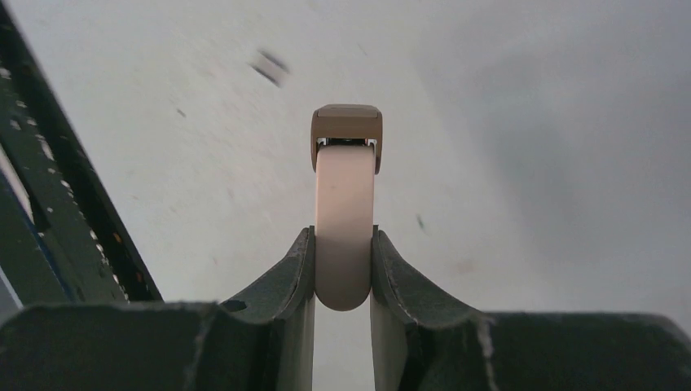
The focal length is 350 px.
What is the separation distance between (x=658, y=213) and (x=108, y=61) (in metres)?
0.440

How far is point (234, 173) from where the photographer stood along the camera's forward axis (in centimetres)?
29.3

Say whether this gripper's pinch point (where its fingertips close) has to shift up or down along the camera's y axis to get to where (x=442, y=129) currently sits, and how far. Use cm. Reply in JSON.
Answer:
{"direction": "up", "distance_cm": 6.5}

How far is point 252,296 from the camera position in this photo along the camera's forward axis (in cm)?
7.9

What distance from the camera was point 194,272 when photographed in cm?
31.8

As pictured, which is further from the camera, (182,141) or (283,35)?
(182,141)

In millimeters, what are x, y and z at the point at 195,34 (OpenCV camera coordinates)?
(-121, -128, 277)

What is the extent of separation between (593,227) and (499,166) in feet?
0.260

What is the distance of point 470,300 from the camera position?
0.904ft

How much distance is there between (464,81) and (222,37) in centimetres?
18.7

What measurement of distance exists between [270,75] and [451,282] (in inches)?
8.44

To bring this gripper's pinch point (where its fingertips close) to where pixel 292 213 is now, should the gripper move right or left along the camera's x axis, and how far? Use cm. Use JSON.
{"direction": "left", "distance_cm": 4.4}

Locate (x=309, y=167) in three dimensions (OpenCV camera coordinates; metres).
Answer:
(-0.031, -0.022, 0.280)

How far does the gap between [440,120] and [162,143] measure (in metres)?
0.231

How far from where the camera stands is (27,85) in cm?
31.9

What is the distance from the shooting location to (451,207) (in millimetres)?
265

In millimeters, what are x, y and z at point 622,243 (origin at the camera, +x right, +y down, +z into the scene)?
(195, 34, 247)

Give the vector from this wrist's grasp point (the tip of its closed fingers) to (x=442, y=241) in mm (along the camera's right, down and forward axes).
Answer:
(74, 18, 121)

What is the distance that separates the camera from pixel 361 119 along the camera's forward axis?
136 millimetres

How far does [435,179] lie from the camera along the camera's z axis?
0.864 ft

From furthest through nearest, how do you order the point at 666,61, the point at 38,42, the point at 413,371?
1. the point at 38,42
2. the point at 666,61
3. the point at 413,371

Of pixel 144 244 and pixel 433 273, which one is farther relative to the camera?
pixel 144 244

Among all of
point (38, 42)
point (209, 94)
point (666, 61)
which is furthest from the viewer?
point (38, 42)

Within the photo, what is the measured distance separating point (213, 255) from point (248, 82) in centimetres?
15.2

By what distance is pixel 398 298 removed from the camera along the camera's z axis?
78 millimetres

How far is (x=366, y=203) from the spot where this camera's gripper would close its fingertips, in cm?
2.5

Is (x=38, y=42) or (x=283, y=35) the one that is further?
(x=38, y=42)
